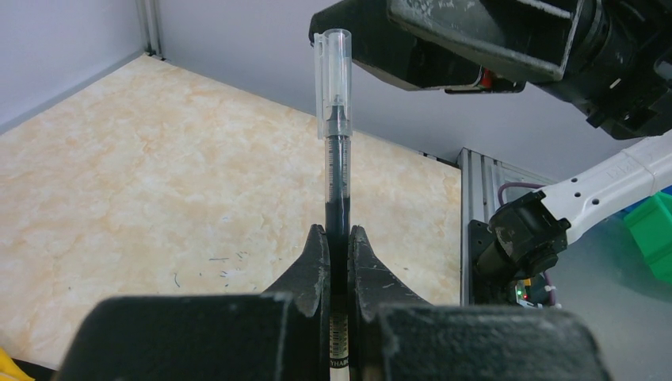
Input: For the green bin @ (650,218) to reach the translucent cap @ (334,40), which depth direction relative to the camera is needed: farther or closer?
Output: Closer
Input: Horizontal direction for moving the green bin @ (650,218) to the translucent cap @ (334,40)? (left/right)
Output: Left
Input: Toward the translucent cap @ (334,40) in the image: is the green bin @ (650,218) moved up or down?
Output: Up
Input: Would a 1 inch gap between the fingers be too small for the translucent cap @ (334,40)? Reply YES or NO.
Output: NO
